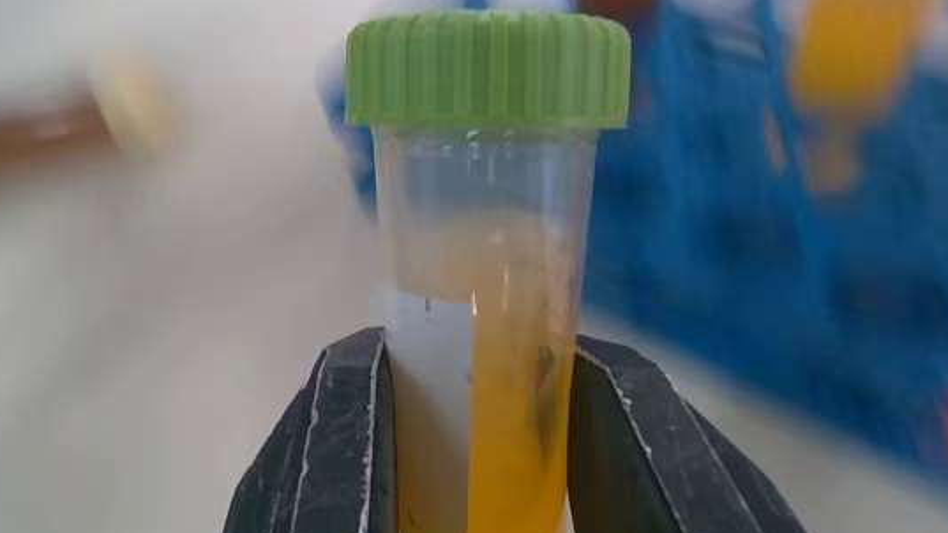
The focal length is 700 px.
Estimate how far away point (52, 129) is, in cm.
30.0
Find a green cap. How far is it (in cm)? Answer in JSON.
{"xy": [443, 67], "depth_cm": 7.3}
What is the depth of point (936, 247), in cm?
17.6
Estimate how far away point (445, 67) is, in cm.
7.3
